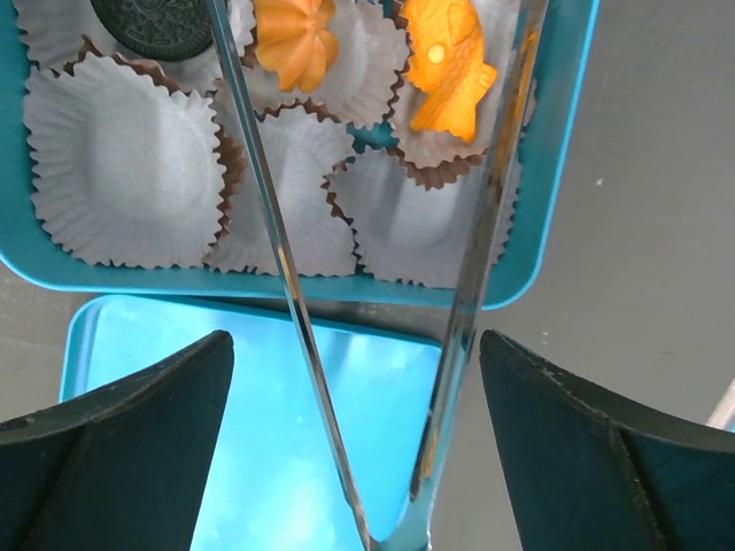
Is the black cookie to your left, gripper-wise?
Yes

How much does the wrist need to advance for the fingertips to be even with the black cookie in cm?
9.0 cm

